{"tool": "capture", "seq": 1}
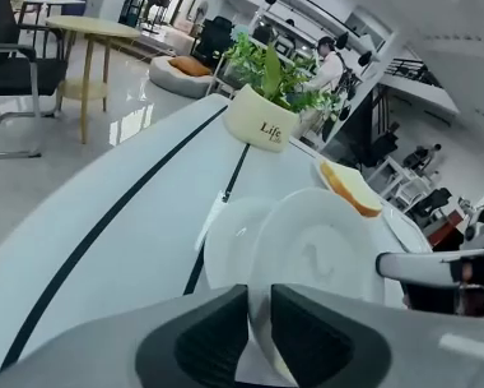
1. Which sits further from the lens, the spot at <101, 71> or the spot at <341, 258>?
Ranking the spot at <341, 258> and the spot at <101, 71> by depth, the farther comes out as the spot at <101, 71>.
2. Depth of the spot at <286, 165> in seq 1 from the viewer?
The depth at the spot at <286, 165> in seq 1 is 32.5 cm.
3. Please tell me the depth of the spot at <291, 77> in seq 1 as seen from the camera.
The depth at the spot at <291, 77> in seq 1 is 26.7 cm.
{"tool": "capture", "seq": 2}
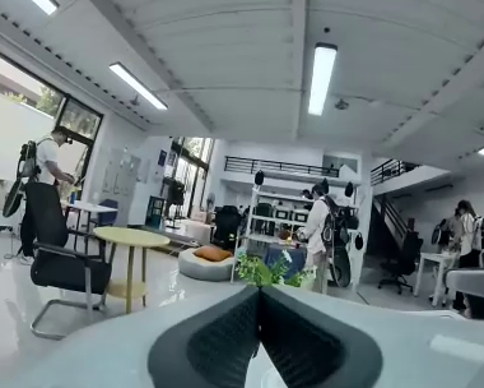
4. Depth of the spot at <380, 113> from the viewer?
The depth of the spot at <380, 113> is 243.1 cm.
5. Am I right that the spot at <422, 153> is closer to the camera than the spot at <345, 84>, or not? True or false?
False.
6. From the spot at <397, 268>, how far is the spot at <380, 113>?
The actual distance between the spot at <397, 268> and the spot at <380, 113> is close to 280.8 cm.
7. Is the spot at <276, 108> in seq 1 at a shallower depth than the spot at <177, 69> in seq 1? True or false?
True.
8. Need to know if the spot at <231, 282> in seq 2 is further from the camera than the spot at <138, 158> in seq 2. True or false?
False.
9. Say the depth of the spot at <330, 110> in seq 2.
The estimated depth of the spot at <330, 110> in seq 2 from the camera is 275.7 cm.
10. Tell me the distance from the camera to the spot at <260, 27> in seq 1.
The depth of the spot at <260, 27> in seq 1 is 221.4 cm.
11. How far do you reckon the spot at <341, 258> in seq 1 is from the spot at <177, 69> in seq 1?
A string stretched from the spot at <341, 258> in seq 1 to the spot at <177, 69> in seq 1 would measure 278.3 cm.
